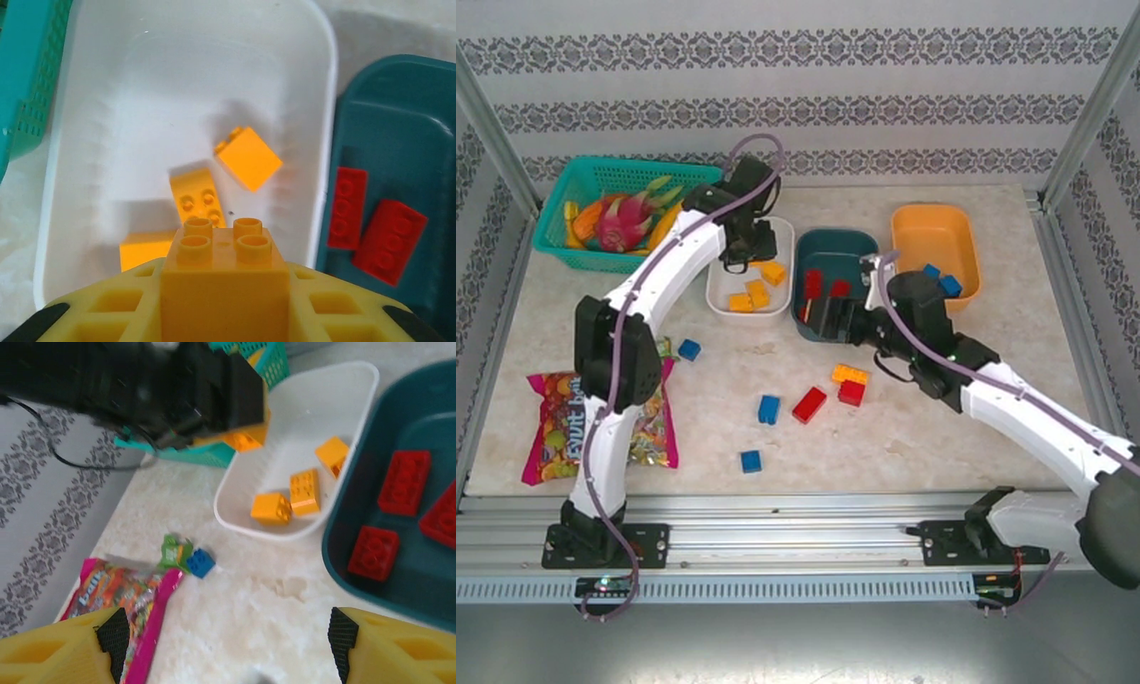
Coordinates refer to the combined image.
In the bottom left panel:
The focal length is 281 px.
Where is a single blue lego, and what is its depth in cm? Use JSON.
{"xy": [201, 561], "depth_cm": 39.7}
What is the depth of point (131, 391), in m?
0.169
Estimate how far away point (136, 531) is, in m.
0.580
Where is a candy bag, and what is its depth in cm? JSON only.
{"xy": [121, 599], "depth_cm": 43.9}
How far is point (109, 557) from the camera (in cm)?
60.0
